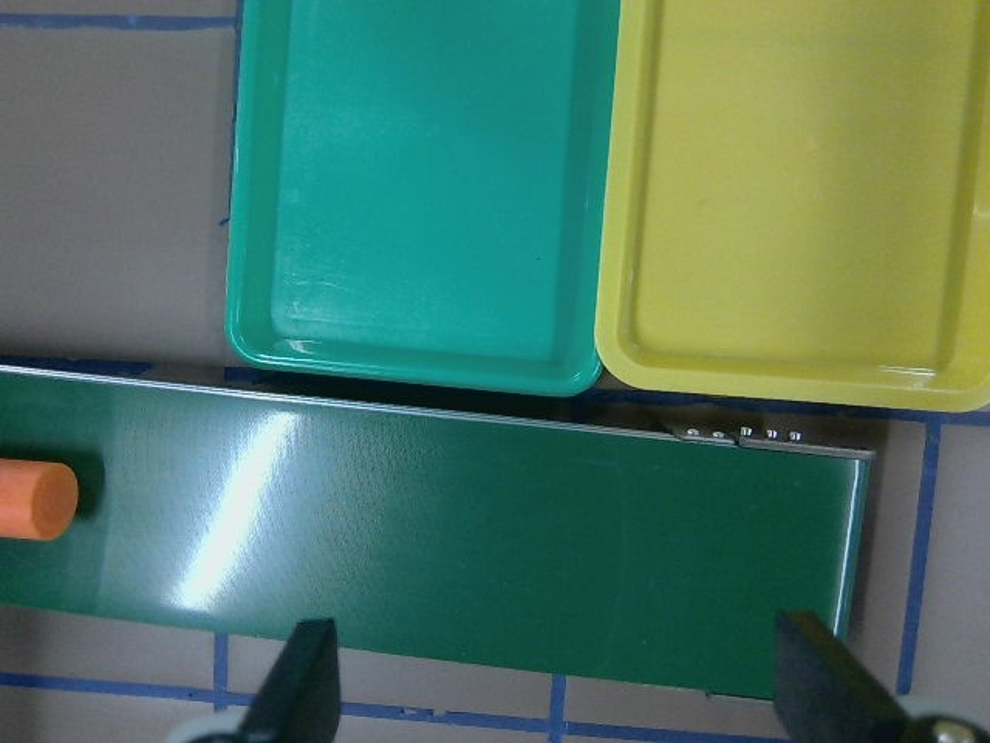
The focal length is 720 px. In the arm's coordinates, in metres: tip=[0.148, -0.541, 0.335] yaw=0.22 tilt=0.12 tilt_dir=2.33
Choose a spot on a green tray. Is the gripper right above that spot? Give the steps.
Green tray: pixel (421, 158)
Going straight down, the gripper lands at: (547, 463)
Gap right in the picture ≈ -0.080 m
Gap up in the picture ≈ 0.198 m
Picture right, in the arm's axes = (cos(yaw), sin(yaw)) = (cos(0.22), sin(0.22)) = (0.976, 0.218)
Picture up, in the arm's axes = (-sin(yaw), cos(yaw)) = (-0.218, 0.976)
Move = gap right × picture right + gap up × picture up = -0.080 × (0.976, 0.218) + 0.198 × (-0.218, 0.976) = (-0.121, 0.176) m
New position = tip + move = (0.148, -0.541) + (-0.121, 0.176) = (0.027, -0.365) m
Distance to move = √((-0.121)² + 0.176²) = 0.214 m
Lined up (within 0.02 m)? 0.214 ≥ 0.02, so no
